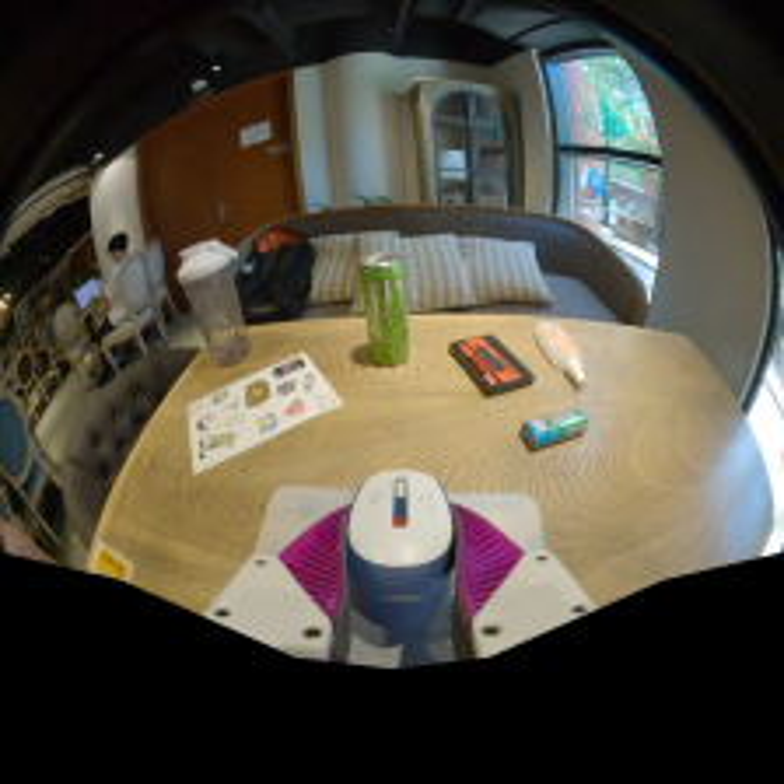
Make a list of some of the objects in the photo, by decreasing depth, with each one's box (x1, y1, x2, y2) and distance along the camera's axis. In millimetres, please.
- white chair: [147, 238, 178, 318], 2215 mm
- striped pillow: [308, 231, 399, 304], 1165 mm
- black backpack: [238, 242, 315, 326], 1100 mm
- striped pillow: [399, 234, 480, 312], 1077 mm
- striped pillow: [458, 238, 553, 304], 1056 mm
- white glue bottle: [536, 322, 584, 388], 436 mm
- black and red cassette: [448, 336, 536, 396], 406 mm
- sticker sheet: [189, 354, 343, 476], 387 mm
- clear plastic cup: [178, 242, 248, 368], 363 mm
- green can: [360, 252, 410, 364], 353 mm
- green and blue packet: [522, 410, 588, 452], 299 mm

